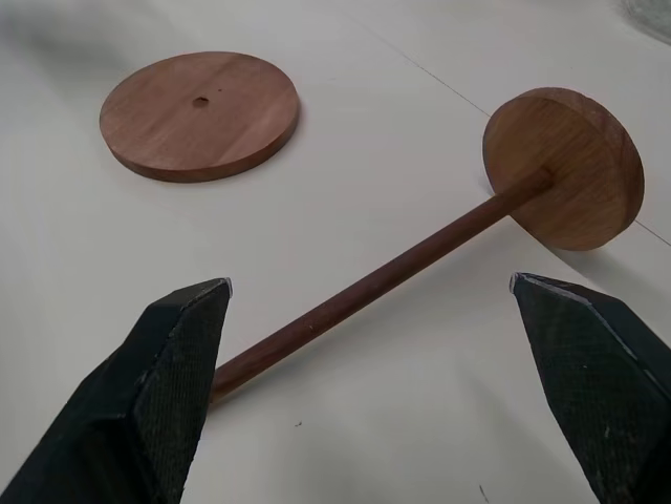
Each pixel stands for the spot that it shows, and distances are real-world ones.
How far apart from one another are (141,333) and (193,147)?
21.8 cm

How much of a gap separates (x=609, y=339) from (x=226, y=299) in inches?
3.08

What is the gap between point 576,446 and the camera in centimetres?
7.5

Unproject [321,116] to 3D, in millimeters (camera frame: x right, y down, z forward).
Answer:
(-7, -98, 303)

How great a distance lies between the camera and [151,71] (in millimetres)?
307

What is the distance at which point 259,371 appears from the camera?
16.0cm

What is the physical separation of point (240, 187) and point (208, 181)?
21mm

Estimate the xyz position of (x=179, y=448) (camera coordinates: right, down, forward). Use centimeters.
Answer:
(-2.6, 3.4, 7.0)

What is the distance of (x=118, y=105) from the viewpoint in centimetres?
28.6

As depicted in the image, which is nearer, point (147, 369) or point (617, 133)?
point (147, 369)

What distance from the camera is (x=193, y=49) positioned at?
35.2 centimetres

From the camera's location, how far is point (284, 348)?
0.161 m

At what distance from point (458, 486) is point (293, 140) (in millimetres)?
223

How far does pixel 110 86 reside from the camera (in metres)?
0.320

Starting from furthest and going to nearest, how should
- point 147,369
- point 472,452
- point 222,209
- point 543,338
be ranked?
point 222,209
point 472,452
point 543,338
point 147,369

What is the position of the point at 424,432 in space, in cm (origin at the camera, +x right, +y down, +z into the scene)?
(3.7, 7.2, 16.3)

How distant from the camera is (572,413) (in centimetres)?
7.6

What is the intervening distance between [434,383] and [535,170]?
11.9cm

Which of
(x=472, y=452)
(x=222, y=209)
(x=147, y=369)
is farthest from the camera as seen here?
(x=222, y=209)

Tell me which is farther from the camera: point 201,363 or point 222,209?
point 222,209

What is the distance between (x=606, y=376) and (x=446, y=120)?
26.7 cm

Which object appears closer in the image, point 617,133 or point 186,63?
point 617,133

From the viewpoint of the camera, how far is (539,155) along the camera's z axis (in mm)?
204
